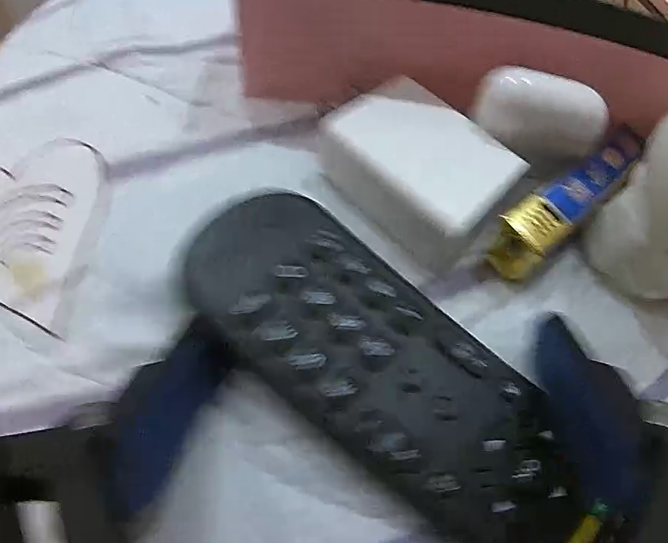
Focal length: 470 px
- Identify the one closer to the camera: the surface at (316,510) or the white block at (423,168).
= surface at (316,510)
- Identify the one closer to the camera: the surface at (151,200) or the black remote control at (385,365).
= black remote control at (385,365)
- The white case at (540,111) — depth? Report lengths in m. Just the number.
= 0.121
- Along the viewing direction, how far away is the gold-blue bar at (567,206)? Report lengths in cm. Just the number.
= 12.2
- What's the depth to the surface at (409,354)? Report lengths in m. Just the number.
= 0.102
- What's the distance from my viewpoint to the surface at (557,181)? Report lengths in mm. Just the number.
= 125
